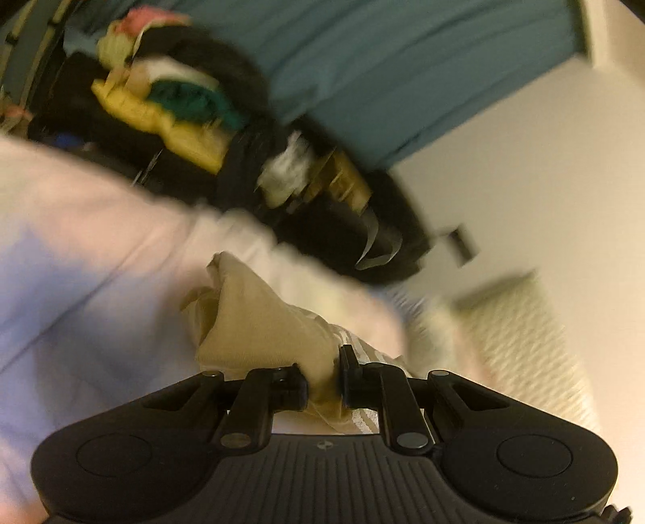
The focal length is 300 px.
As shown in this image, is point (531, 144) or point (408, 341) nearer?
point (408, 341)

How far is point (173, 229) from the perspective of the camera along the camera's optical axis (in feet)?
1.022

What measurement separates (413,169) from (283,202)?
2.997ft

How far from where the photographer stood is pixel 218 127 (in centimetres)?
77.3

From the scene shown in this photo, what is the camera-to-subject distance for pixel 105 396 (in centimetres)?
17.9

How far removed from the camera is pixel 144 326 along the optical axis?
0.234 metres

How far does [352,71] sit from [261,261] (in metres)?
1.062

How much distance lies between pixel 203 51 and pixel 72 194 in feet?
2.087

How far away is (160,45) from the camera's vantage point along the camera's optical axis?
0.514 m

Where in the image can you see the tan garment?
[258, 323]

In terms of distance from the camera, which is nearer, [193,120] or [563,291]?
[193,120]

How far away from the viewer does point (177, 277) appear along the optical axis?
0.282 metres

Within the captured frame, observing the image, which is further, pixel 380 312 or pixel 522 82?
pixel 522 82

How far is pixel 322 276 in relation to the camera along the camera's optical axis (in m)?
0.505

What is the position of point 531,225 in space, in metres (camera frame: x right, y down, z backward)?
(0.902, -0.231, -1.057)

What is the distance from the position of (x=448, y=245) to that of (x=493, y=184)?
1.242 ft

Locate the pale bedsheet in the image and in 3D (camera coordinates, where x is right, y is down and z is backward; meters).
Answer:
[81, 262], at (-0.210, -0.015, -0.198)

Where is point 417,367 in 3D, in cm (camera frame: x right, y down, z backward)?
(21.1, 19.8, -63.0)

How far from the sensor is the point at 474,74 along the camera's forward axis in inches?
44.30
